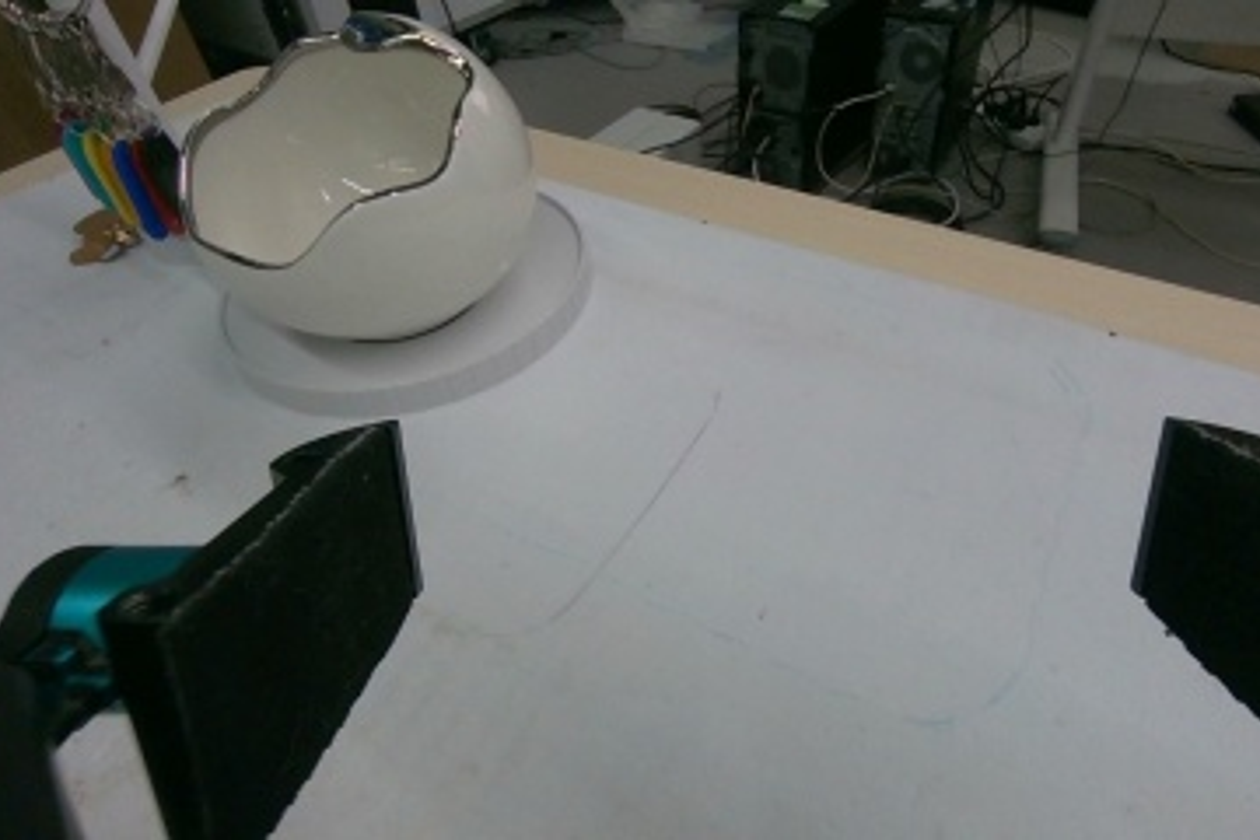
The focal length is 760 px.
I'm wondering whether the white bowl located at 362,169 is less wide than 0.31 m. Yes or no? yes
